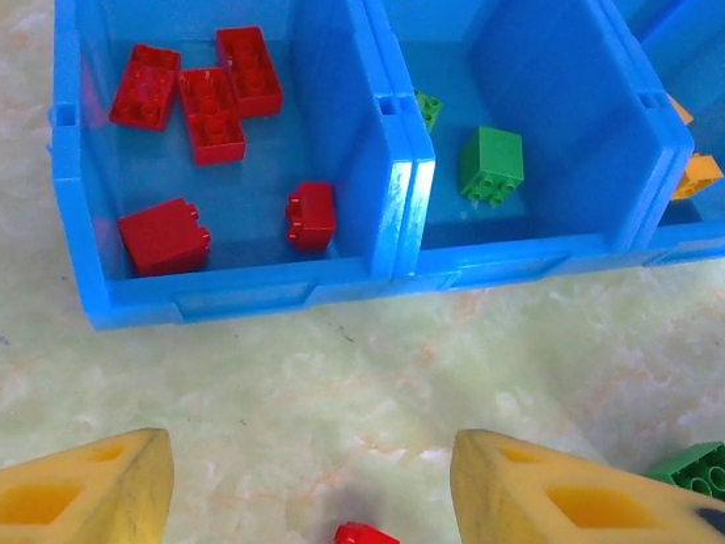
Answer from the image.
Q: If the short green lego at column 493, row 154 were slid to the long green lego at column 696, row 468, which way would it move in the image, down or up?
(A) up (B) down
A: B
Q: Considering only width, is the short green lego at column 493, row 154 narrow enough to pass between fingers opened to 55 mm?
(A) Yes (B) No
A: A
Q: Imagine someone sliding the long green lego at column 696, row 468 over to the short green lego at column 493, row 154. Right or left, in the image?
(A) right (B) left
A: B
